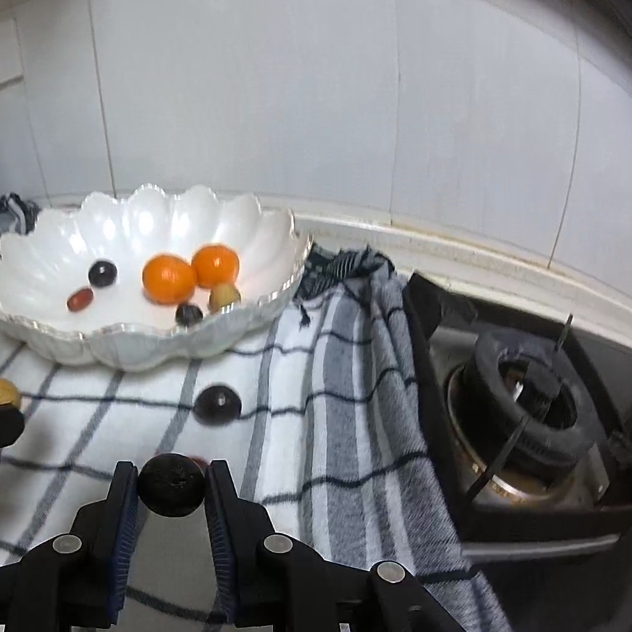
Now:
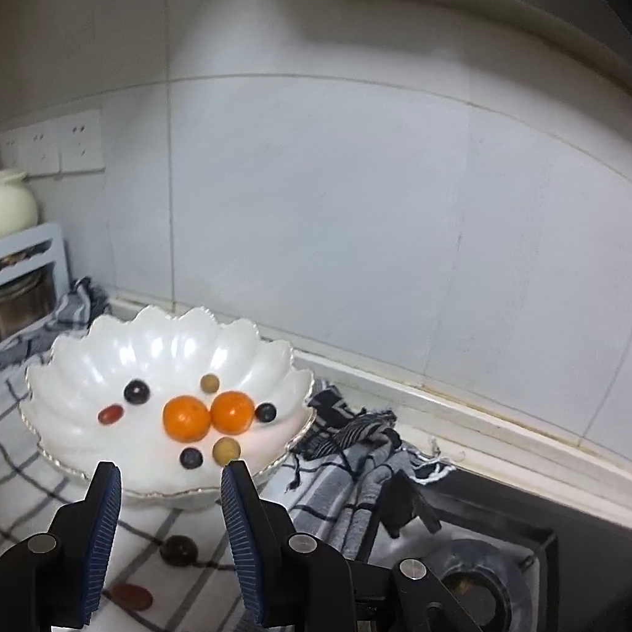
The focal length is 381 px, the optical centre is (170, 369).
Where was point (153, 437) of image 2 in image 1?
[137, 308]
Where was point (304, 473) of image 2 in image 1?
[310, 311]
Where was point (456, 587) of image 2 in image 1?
[513, 371]
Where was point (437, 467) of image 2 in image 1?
hidden
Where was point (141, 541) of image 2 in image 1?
[166, 411]
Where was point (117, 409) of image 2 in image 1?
[87, 293]
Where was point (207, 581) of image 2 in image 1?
[266, 428]
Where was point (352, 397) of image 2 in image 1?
[326, 242]
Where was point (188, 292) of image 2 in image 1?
[128, 177]
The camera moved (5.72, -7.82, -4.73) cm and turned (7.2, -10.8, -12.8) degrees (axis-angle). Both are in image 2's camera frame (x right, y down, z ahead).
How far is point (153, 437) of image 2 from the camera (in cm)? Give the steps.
In image 1: (137, 308)
Lens distortion: small
Corrected for the turn = (137, 308) rotated by (-7.2, 10.8, 12.8) degrees = (217, 358)
Disparity in y = 358 - 437 = -79 px
Pixels from centre = 358 - 369 = -11 px
Depth = (focal length · move down - pixels from centre · move ahead) / disparity = (381 · (-7.82) - (-11) · (-4.73)) / (-79) = (-2979.42 - 52.03) / (-79) = -3031.45 / (-79) = 38.4 cm
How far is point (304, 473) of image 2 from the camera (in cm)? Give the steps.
In image 1: (310, 311)
Lens distortion: too large to triangulate
Estimated depth ≈ 34.1 cm
